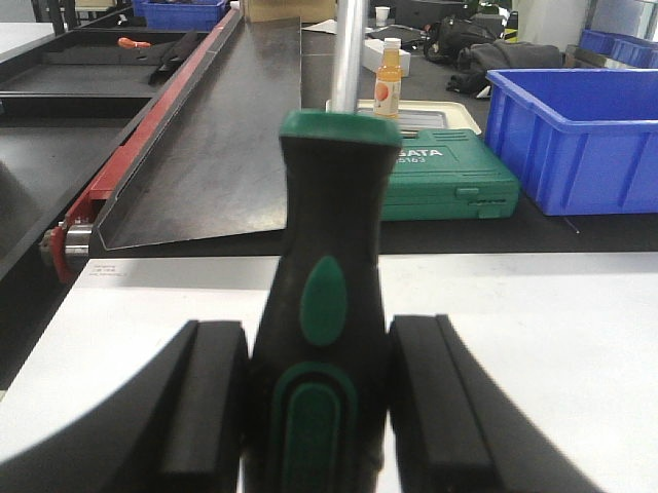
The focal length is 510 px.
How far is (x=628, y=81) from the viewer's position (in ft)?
3.567

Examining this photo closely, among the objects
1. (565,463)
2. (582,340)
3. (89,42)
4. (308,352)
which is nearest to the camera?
(565,463)

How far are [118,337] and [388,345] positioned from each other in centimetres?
63.5

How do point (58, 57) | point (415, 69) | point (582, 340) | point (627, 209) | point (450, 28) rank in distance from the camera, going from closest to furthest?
point (582, 340) → point (627, 209) → point (415, 69) → point (450, 28) → point (58, 57)

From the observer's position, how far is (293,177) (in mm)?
100

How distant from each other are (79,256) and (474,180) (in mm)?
658

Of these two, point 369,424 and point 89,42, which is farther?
point 89,42

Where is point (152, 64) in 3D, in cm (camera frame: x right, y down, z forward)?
(-68.8, -67.6, 213.7)

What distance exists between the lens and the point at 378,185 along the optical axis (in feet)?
0.328

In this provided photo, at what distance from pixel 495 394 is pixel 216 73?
65.45 inches

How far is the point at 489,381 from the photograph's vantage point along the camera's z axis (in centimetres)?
9.1

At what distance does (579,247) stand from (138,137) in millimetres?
943

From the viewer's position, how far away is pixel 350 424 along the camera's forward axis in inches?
3.81

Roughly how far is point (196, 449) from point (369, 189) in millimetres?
54

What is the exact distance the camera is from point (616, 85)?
42.88 inches

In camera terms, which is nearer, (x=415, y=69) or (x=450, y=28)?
(x=415, y=69)

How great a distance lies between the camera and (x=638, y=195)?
0.863 meters

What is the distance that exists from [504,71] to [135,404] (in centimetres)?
113.1

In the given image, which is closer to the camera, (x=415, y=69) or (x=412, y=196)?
(x=412, y=196)

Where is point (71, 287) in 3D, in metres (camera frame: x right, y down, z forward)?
(-0.394, 0.099, 0.821)

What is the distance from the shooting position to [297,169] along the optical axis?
0.098 meters

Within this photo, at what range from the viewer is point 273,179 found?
35.71 inches

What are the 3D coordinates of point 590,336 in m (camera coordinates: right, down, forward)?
(0.362, 0.147, 0.679)
